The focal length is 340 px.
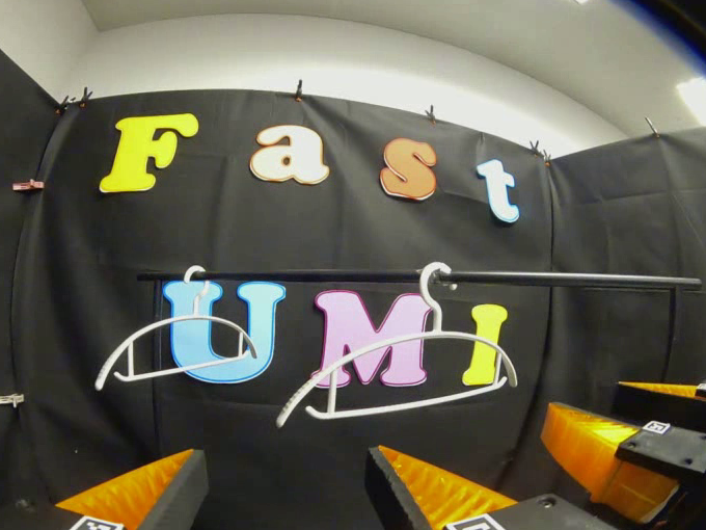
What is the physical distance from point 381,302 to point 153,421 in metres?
0.760

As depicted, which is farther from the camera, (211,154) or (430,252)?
(430,252)

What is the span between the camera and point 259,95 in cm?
96.3

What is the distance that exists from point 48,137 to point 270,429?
1300 millimetres

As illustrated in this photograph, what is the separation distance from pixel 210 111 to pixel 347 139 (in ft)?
1.493

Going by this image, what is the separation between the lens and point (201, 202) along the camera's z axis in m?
0.848

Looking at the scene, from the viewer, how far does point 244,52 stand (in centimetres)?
101.1

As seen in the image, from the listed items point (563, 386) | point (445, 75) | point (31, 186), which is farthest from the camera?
point (445, 75)

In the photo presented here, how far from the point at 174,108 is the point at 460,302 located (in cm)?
115.9

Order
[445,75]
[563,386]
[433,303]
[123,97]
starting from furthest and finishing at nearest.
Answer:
[445,75] > [563,386] > [123,97] > [433,303]

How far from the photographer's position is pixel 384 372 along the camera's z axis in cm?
89.7

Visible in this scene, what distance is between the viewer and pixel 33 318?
0.597m

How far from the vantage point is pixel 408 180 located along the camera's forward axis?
1.056m

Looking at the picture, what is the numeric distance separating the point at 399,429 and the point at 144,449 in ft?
2.507

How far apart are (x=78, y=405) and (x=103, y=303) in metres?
0.364

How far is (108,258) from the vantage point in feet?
2.409

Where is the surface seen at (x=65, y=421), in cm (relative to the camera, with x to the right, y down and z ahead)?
(-81.2, 50.2, 58.1)

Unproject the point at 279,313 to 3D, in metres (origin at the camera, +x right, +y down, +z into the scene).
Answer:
(-0.194, 0.146, 0.858)

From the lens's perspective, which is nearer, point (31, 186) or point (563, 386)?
point (31, 186)

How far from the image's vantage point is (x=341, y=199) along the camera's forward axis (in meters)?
0.975

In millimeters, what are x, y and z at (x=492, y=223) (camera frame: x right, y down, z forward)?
(508, -176, 1119)

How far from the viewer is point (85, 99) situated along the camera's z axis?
75.9 centimetres

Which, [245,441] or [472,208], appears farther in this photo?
[472,208]
